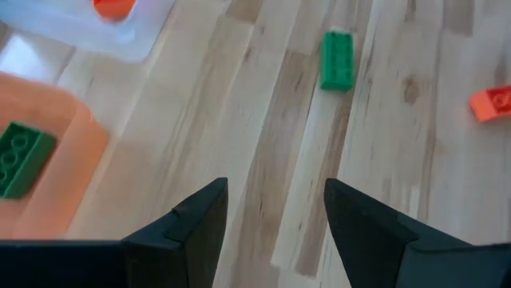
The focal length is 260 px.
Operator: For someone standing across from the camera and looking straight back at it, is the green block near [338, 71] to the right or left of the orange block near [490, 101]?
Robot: Right
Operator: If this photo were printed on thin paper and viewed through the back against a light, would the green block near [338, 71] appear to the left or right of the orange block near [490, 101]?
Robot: Right
